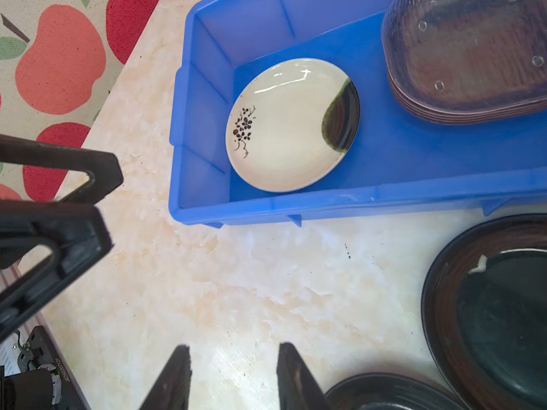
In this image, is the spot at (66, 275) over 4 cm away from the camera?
yes
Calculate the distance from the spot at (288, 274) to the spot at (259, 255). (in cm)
3.9 cm
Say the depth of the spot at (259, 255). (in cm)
31.8 cm
